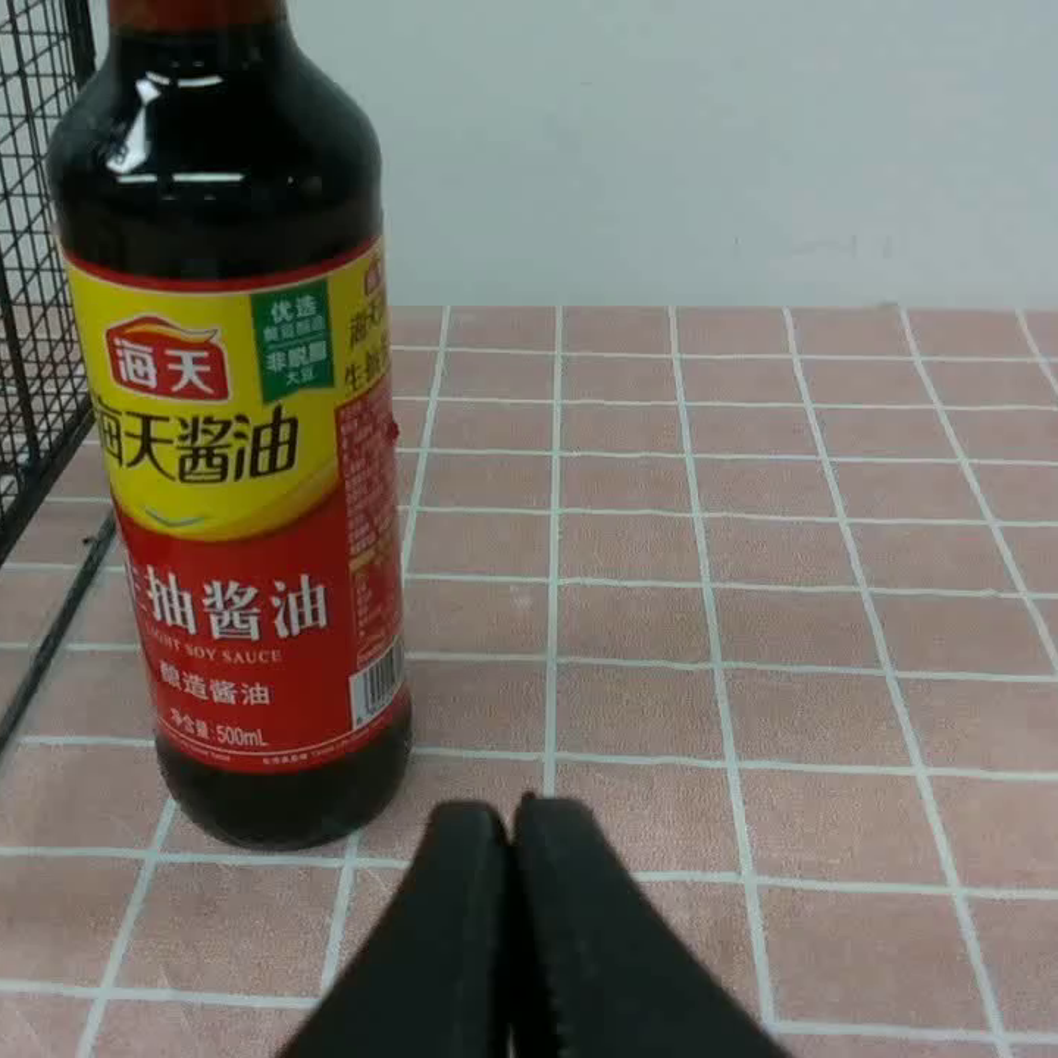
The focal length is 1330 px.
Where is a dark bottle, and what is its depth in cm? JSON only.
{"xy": [213, 156], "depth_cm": 23.6}
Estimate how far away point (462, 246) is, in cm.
59.4
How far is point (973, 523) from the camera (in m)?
0.461
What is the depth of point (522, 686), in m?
0.393
